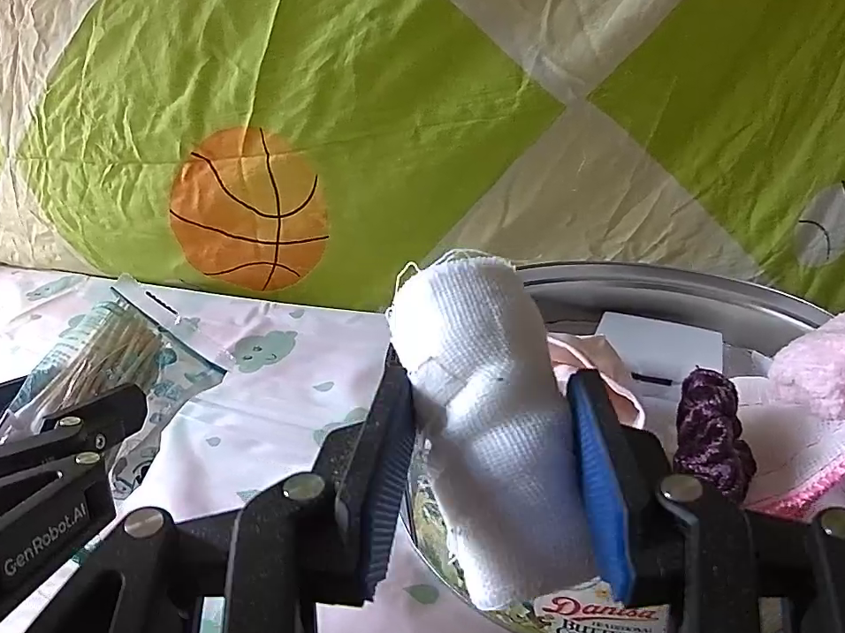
the white cloth near (464, 323) width across (centimeters): 3
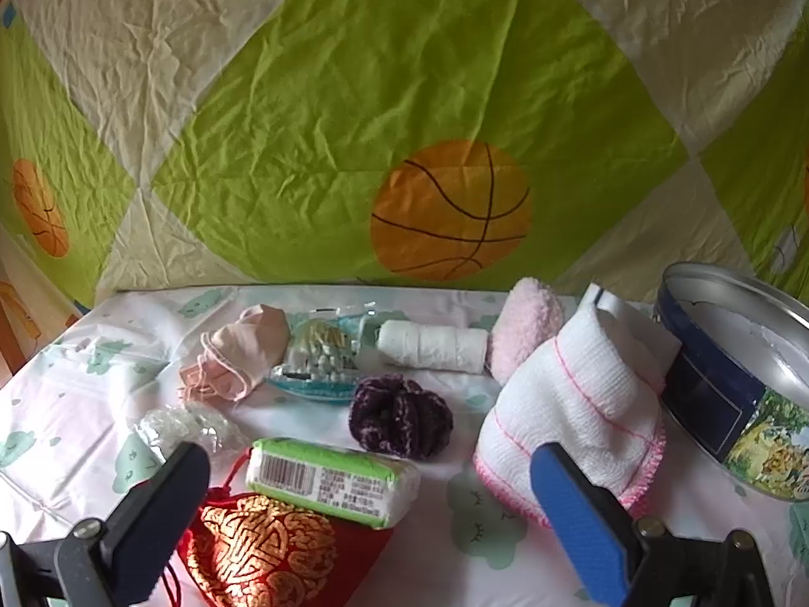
the white roll near (405, 345) width across (centimeters): 3
